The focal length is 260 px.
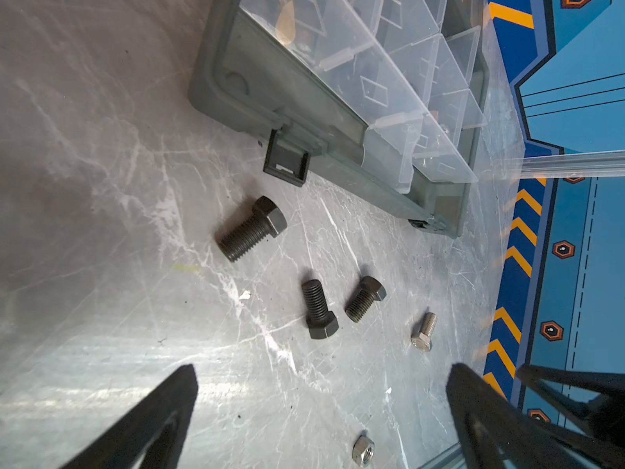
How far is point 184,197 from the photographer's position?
14.9 cm

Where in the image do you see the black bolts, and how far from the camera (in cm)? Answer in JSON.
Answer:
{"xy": [319, 309], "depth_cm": 20.6}

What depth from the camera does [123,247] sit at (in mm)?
134

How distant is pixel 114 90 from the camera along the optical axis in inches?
4.91

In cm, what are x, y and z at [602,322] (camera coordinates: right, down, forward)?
(66.2, 18.6, 57.1)

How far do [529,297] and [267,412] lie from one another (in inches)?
30.13

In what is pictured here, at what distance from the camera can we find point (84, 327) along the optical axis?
5.05 inches

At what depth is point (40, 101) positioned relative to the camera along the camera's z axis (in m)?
0.111

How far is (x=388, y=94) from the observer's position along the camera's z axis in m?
0.188

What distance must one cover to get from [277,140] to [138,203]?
76 mm

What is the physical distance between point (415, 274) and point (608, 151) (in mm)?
700

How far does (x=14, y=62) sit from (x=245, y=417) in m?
0.214

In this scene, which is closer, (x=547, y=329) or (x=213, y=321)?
(x=213, y=321)

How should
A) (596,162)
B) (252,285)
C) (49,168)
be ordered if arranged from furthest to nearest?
(596,162)
(252,285)
(49,168)

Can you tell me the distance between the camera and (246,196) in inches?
6.81

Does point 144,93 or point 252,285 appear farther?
point 252,285

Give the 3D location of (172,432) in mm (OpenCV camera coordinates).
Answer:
(-43, 58, 85)

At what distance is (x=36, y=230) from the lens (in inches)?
4.51
